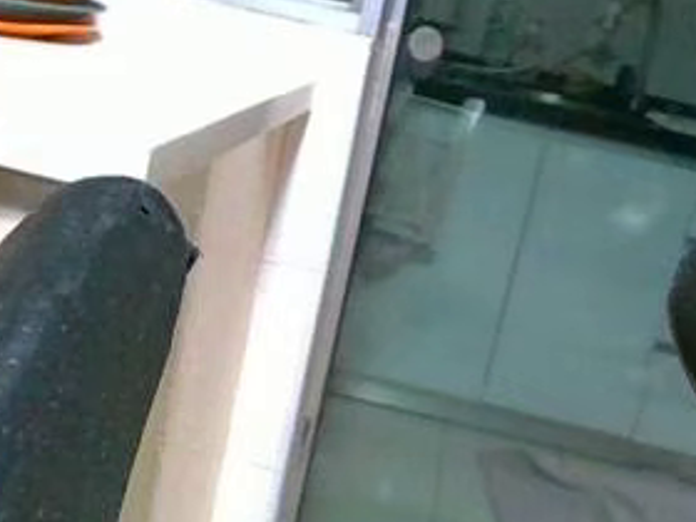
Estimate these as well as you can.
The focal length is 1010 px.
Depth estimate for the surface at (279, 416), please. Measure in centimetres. 111.2 cm
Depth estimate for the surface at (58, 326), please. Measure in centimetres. 7.2 cm
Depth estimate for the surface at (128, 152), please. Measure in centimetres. 59.2 cm
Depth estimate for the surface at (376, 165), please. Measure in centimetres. 121.0 cm
